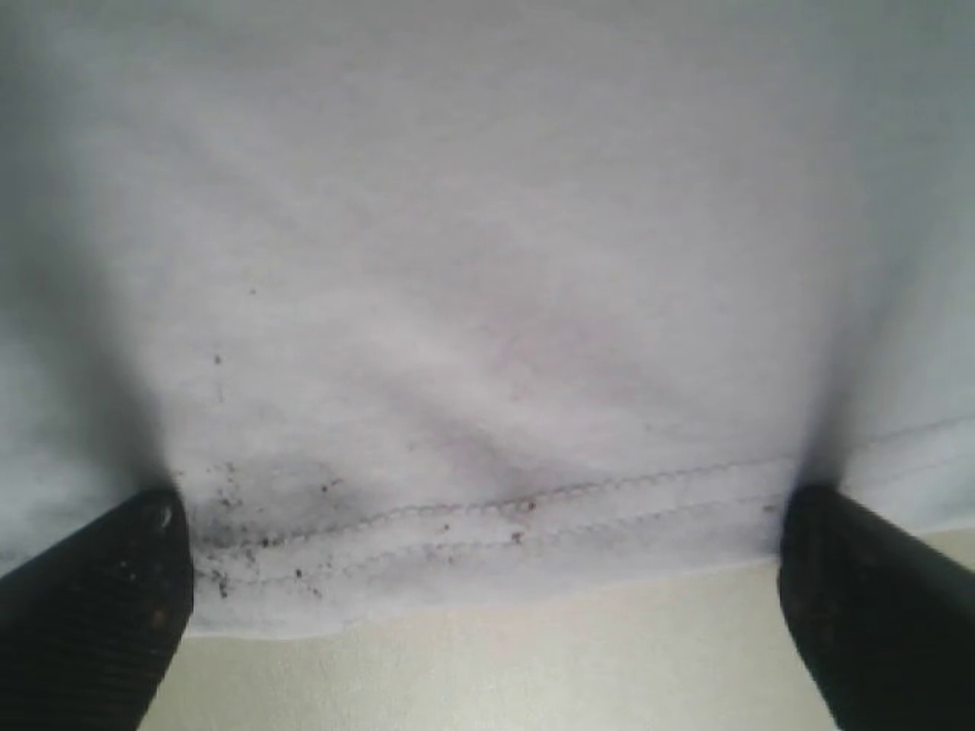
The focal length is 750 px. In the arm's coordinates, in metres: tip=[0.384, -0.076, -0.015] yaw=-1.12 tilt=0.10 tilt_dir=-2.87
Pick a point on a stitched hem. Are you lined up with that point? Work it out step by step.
Stitched hem: pixel (503, 526)
Going straight down, the gripper lands at: (494, 542)
Offset right in the image ≈ 0.002 m
Offset up in the image ≈ 0.002 m
Image right, in the arm's axes = (cos(yaw), sin(yaw)) = (cos(-1.12), sin(-1.12)) = (0.436, -0.900)
Image up, in the arm's axes = (-sin(yaw), cos(yaw)) = (0.900, 0.436)
Move = offset right · image right + offset up · image up = 0.002 · (0.436, -0.900) + 0.002 · (0.900, 0.436) = (0.003, -0.001) m
Target = tip + move = (0.384, -0.076) + (0.003, -0.001) = (0.387, -0.077) m
Distance to move = √(0.003² + (-0.001)²) = 0.003 m
Lined up (within 0.02 m)? 0.003 < 0.02, so yes
